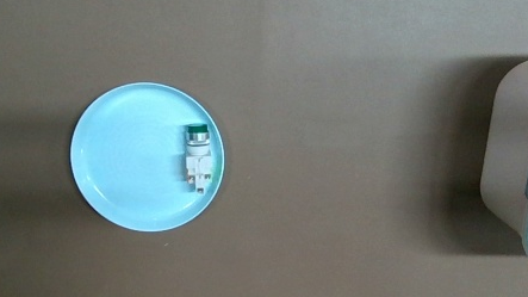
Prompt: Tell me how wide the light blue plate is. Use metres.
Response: 0.185

